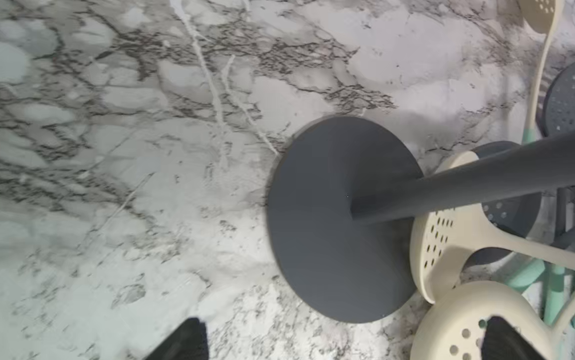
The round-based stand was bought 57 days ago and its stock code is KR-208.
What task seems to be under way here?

The gripper seems to be taking a kitchen utensil from the stand or hanging one on it.

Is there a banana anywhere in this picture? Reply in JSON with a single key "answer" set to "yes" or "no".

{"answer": "no"}

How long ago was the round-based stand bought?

57 days ago

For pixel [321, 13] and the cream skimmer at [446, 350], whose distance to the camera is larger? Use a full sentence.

In terms of distance to the camera, between pixel [321, 13] and the cream skimmer at [446, 350] the larger belongs to pixel [321, 13].

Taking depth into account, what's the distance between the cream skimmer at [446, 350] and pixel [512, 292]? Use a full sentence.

As the crow flies, the cream skimmer at [446, 350] to pixel [512, 292] is 0.062 m.

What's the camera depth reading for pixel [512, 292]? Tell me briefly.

The camera is separated from pixel [512, 292] by 0.221 m.

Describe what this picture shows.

A dark grey stand with a round base and a post sits on a marble-patterned surface, with cream and dark grey perforated kitchen utensils hanging around it on the right.

